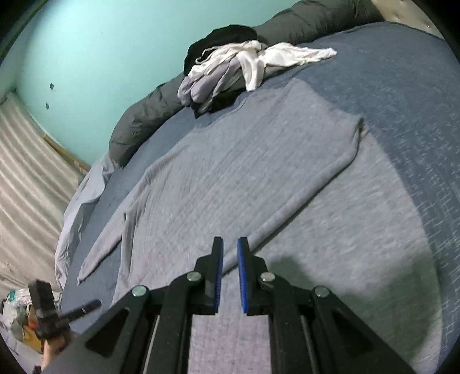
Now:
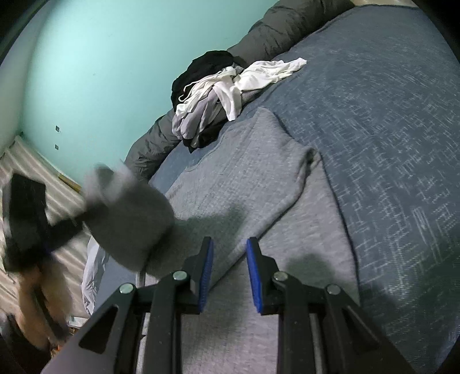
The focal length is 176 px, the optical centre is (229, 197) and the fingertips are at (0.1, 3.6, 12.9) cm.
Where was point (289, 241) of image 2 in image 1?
[352, 198]
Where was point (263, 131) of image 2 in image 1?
[303, 97]
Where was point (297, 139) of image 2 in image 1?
[340, 110]
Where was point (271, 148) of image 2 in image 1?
[316, 111]
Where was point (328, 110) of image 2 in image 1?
[367, 94]
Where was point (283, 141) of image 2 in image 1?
[330, 108]
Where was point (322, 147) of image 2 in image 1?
[368, 121]
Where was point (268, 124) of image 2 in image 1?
[308, 91]
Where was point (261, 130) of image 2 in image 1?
[300, 96]
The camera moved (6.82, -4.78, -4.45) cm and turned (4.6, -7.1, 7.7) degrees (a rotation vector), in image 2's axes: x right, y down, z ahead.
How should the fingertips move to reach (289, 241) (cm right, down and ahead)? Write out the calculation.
Match in image 1: (352, 198)
Lens distortion: too large to triangulate
Depth ≈ 16.0 cm
Right of the camera ≈ 5.9 cm
Down from the camera ≈ 4.3 cm
Offset = (right, down, depth) - fingertips = (5.9, 4.3, 16.0) - (0.1, 3.6, 12.9) = (5.8, 0.7, 3.1) cm
Between the fingers? no
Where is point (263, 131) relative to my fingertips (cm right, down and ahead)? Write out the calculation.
Match in image 1: (303, 97)
Lens distortion: too large to triangulate
Depth ≈ 27.2 cm
Right of the camera ≈ 5.7 cm
Down from the camera ≈ -10.8 cm
Offset = (right, down, depth) - fingertips = (5.7, -10.8, 27.2) - (0.1, 3.6, 12.9) = (5.6, -14.4, 14.3) cm
Between the fingers? no
